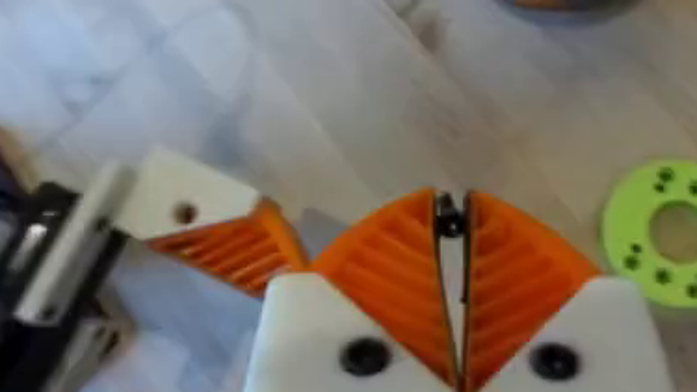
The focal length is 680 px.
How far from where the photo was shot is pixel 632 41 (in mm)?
425

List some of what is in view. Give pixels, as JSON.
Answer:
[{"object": "small dark screw", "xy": [447, 220]}]

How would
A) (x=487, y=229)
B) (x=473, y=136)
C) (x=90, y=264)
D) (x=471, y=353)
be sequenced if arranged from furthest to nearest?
(x=473, y=136) → (x=90, y=264) → (x=487, y=229) → (x=471, y=353)

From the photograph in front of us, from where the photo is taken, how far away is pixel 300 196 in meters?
0.470

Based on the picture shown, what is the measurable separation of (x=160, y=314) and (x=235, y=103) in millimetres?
153

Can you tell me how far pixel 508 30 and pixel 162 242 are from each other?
0.272 metres

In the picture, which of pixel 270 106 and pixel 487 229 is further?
pixel 270 106

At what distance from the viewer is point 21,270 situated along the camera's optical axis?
28.7cm

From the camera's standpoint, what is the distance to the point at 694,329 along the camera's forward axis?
1.277 feet

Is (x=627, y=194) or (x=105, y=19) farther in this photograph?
(x=105, y=19)

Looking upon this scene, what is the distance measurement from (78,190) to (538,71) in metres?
0.333

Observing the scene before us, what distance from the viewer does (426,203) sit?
183 mm

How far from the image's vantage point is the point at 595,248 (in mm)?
413

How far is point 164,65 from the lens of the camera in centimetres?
51.3

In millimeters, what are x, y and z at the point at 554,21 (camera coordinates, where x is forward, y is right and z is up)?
(441, 139, 118)

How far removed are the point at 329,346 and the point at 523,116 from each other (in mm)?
324

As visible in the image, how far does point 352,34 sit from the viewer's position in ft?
1.569

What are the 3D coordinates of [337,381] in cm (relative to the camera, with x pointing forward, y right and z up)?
(14.0, -0.2, -3.7)
